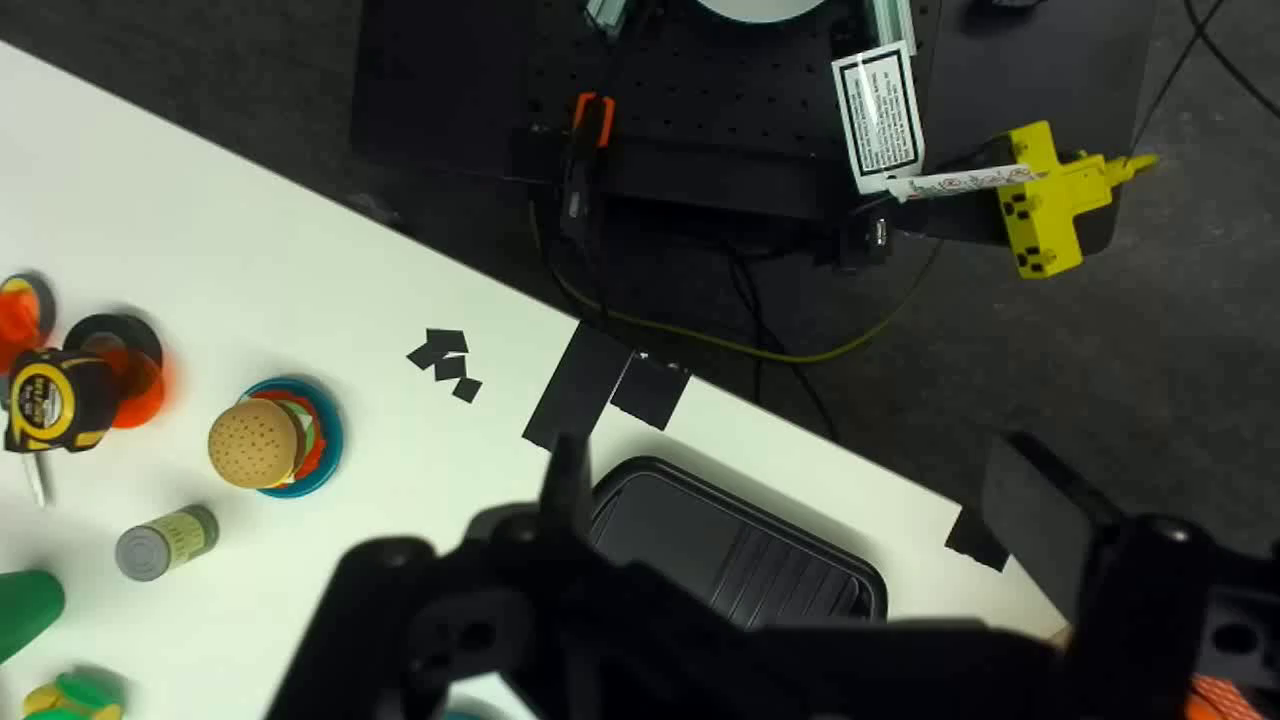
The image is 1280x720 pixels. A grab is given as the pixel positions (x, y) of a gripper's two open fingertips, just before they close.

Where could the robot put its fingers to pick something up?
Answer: [[714, 597], [764, 500]]

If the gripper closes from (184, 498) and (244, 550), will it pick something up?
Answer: No

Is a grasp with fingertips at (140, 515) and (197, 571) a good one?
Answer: Yes

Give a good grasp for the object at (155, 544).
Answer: [[152, 506], [185, 578]]

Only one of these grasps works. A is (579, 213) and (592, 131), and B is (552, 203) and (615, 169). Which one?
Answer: B

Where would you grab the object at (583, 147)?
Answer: [[559, 170], [612, 180]]

